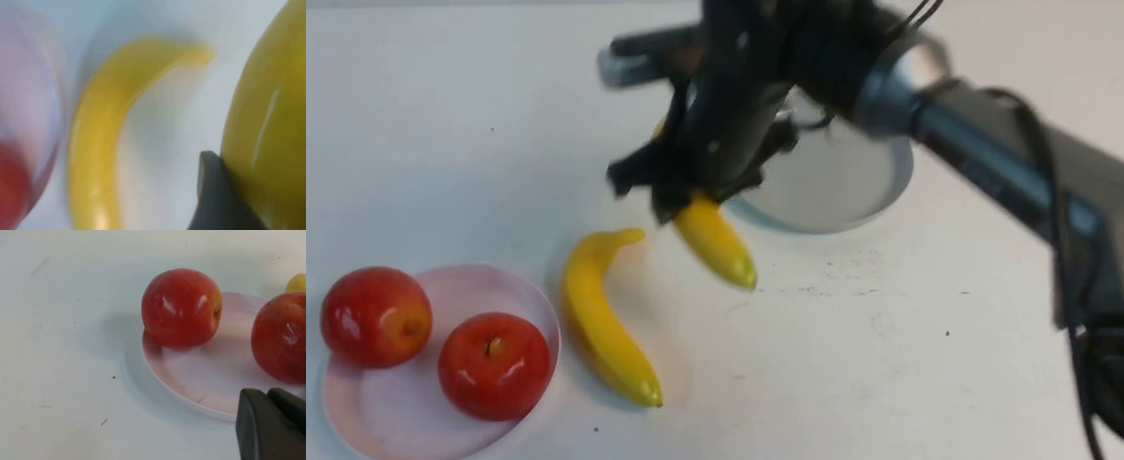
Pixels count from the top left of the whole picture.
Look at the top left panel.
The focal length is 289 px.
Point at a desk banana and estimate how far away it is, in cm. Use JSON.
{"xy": [102, 143], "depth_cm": 19.9}
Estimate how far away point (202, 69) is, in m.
0.217
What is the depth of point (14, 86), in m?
0.237
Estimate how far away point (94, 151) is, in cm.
19.8
